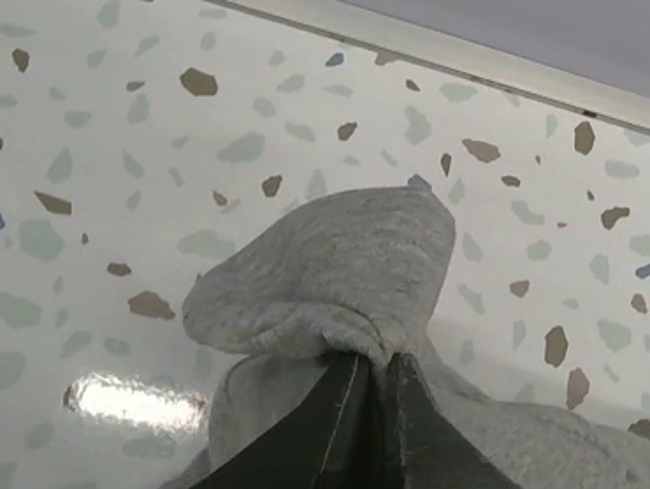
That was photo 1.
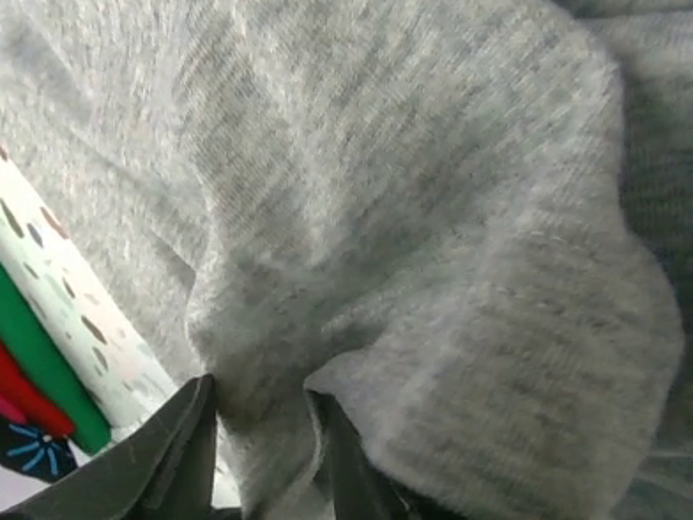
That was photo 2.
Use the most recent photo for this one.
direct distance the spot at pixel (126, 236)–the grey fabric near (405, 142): 15.5 cm
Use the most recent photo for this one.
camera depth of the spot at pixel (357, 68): 8.5 cm
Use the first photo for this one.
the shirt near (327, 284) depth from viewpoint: 17.2 cm
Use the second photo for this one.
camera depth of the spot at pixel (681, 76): 7.3 cm
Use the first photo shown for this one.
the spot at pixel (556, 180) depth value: 35.8 cm
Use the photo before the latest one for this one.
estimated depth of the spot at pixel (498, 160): 35.8 cm
